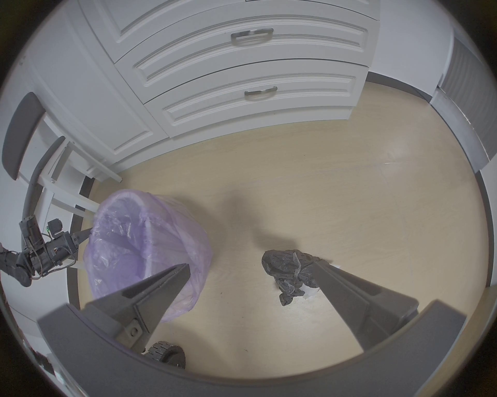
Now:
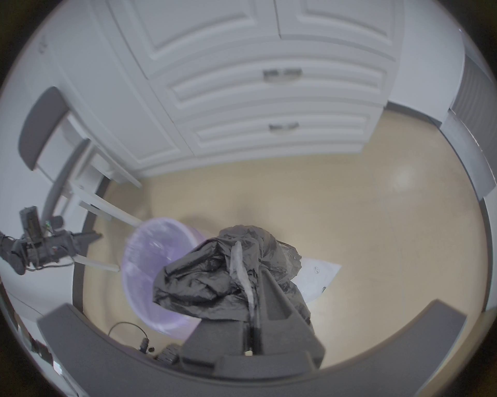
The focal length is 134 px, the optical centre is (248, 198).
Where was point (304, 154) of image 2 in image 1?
[288, 125]
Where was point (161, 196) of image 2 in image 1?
[140, 186]
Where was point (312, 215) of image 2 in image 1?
[302, 186]
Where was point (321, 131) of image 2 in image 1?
[304, 95]
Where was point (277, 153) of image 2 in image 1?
[259, 125]
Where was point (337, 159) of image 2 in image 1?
[324, 127]
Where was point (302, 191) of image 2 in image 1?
[289, 162]
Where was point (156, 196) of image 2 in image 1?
[136, 187]
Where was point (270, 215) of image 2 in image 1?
[255, 190]
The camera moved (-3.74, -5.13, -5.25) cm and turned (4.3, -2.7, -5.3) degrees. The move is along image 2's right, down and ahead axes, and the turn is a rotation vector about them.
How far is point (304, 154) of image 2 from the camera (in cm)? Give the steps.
Same point in image 1: (288, 125)
Lens distortion: too large to triangulate
Depth ≈ 57.5 cm
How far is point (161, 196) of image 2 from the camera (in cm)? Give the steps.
Same point in image 1: (140, 186)
Lens distortion: too large to triangulate
Depth ≈ 62.5 cm
